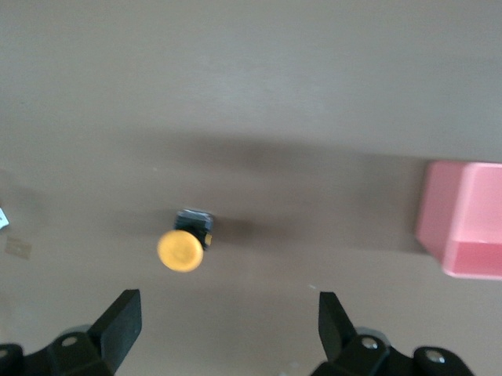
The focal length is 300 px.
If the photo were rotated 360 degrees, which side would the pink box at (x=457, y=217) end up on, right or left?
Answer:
Right.
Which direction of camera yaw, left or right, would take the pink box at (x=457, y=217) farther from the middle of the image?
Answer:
Left.
